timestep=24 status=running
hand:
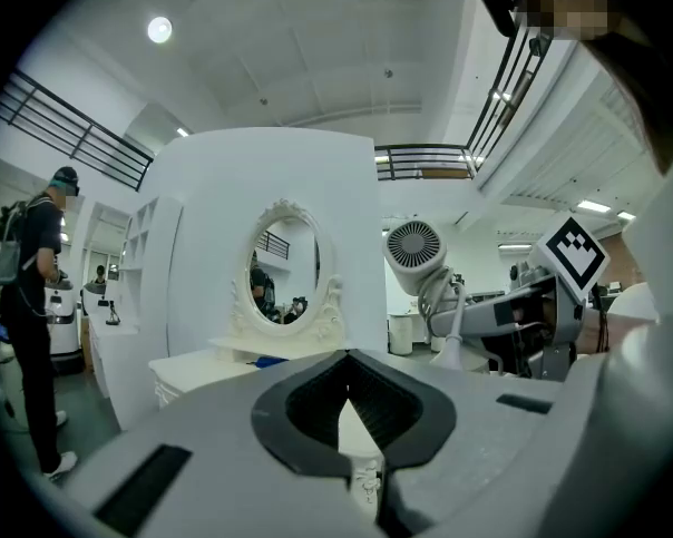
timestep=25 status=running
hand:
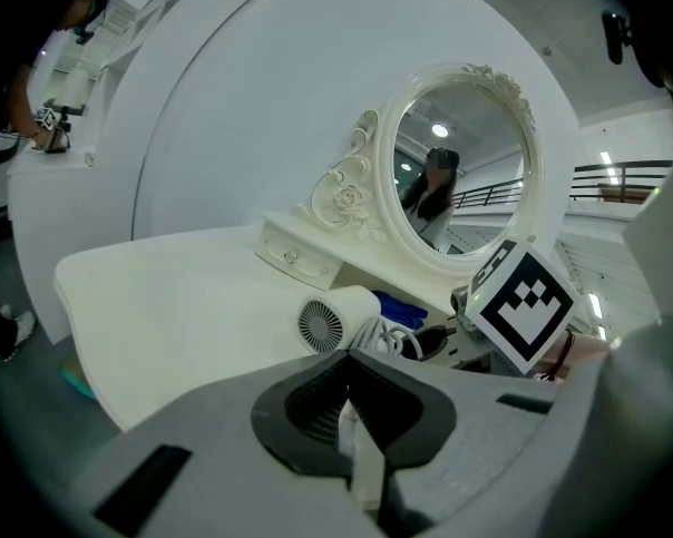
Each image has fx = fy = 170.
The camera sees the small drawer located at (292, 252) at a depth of 31cm.
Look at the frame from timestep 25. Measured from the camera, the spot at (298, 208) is 40cm away.
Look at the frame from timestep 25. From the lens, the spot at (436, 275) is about 41cm away.
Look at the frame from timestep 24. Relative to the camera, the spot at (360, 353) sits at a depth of 10cm.
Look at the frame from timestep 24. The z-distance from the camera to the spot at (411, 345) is 311cm.
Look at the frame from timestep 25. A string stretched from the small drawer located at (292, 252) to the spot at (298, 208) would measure 15cm.
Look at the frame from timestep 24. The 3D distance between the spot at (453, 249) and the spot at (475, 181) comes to 178cm.
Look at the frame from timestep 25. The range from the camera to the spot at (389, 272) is 35cm.
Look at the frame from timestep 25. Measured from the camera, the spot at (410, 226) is 39cm away.
